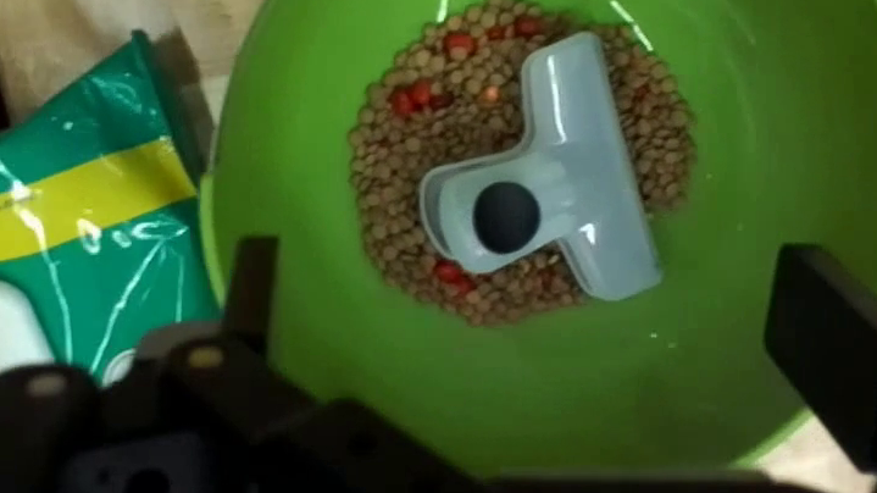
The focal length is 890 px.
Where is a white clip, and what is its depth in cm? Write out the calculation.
Position in the image: (562, 170)
Edges: (420, 212), (629, 158)
Size in the image = √((629 - 420)² + (212 - 158)²) = 216 px
Real size ≈ 7.1 cm
Distance from the camera = focal length · real size / size in the image = 890 · 7.1 / 216 = 29.3 cm
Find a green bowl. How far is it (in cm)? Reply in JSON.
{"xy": [817, 60], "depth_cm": 25.8}
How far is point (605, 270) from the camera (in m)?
0.294
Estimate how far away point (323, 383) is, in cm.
26.9
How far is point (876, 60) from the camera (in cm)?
23.5
